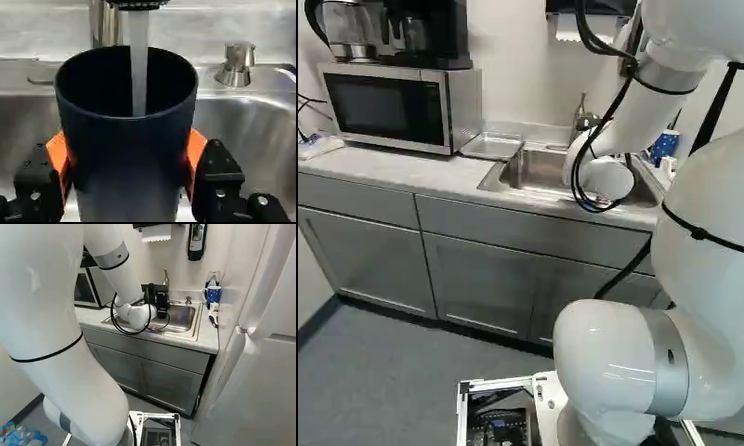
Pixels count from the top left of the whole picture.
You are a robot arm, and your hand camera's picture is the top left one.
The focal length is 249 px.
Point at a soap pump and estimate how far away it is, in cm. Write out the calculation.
Pixel: (238, 66)
Edges: (231, 87), (240, 41)
Span in pixels = sqrt((240 - 231)^2 + (87 - 41)^2) = 47 px
True span ≈ 6.7 cm
Distance = focal length * true span / span in pixels = 249 * 6.7 / 47 = 35.5 cm
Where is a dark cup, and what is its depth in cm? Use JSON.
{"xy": [126, 193], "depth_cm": 11.7}
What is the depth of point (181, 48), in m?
0.450
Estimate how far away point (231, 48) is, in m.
0.369
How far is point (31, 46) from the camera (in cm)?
46.2
